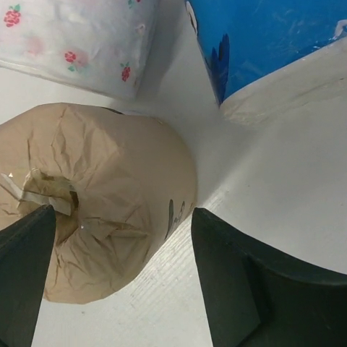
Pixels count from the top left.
From the tips of the fingers, how far forward along the approach axis is the flowered roll @ 63,36? Tell me briefly.
=> Roughly 0.078m ahead of the tips.
From the tips of the fingers, how far forward along the approach axis is the blue roll @ 294,43? Tell me briefly.
=> Roughly 0.029m ahead of the tips.
Fingertips: closer than 0.04m to the tan roll @ 84,202?
=> Yes
How far apart sideways are the gripper tips and the flowered roll @ 63,36, and in what direction? Tell me briefly.
=> Around 0.031m to the left.
gripper to the blue roll @ 294,43: go left or go right? Tell me briefly.
=> Right, I think.
